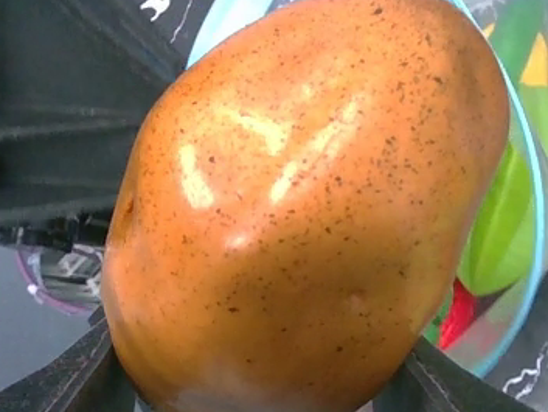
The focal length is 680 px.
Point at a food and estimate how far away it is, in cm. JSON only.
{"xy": [314, 157], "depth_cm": 9.0}
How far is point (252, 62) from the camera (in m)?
0.10
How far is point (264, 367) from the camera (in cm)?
10.3
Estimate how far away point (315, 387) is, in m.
0.11
